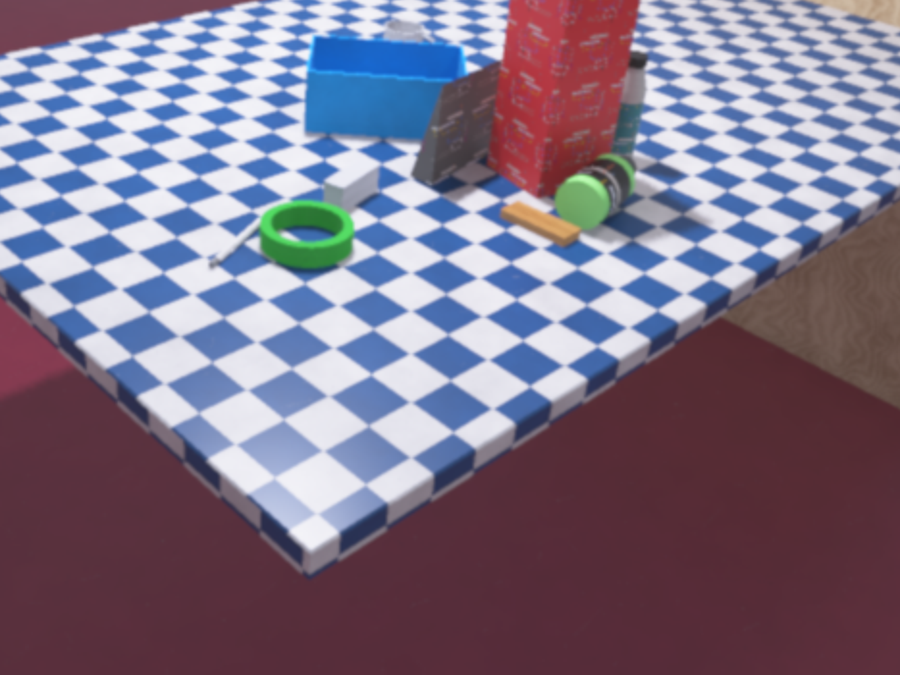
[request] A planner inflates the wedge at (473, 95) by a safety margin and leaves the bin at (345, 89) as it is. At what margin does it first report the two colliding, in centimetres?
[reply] 0.8
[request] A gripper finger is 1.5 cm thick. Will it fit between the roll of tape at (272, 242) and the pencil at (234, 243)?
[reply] No
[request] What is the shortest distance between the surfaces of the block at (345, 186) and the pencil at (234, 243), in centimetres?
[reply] 6.2
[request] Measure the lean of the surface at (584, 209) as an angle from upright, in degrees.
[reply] 0
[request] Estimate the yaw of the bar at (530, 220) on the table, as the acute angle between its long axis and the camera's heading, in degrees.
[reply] 55
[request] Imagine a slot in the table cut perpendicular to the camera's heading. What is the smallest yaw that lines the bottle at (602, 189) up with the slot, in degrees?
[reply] 59
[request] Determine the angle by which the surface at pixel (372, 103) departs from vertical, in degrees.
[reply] 0
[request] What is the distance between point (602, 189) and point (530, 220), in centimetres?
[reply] 8.3
